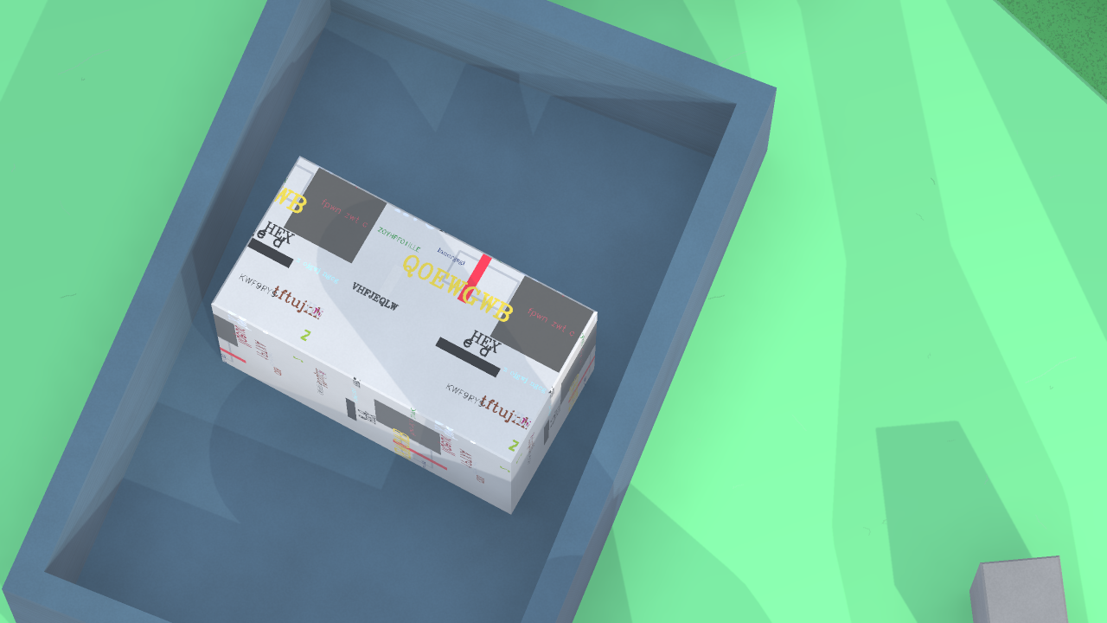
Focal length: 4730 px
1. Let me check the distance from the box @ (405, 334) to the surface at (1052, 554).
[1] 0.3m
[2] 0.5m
[1] 0.3m
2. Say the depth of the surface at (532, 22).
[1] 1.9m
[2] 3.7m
[1] 1.9m
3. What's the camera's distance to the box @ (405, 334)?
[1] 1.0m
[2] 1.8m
[2] 1.8m
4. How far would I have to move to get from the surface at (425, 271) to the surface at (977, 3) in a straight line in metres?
0.3m
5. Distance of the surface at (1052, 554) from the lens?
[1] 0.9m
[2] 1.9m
[2] 1.9m
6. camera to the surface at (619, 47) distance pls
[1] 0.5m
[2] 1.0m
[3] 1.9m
[3] 1.9m
